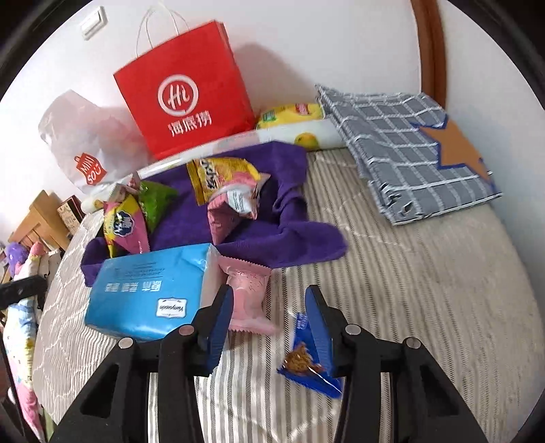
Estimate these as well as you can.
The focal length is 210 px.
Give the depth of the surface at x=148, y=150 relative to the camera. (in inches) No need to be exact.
16 inches
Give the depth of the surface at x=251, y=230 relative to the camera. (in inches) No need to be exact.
9 inches
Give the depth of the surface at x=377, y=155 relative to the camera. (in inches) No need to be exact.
9 inches
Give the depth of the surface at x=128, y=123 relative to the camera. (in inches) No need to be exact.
15 inches
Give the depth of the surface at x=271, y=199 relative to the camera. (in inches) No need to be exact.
10 inches
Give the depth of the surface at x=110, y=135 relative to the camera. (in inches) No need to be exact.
13 inches
